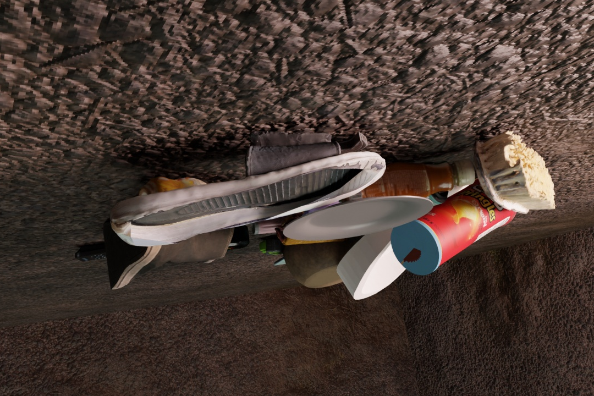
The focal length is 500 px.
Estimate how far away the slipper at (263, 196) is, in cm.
48.2
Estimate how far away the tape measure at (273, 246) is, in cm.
105.6
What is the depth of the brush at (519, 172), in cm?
66.6
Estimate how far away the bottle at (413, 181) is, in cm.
63.3
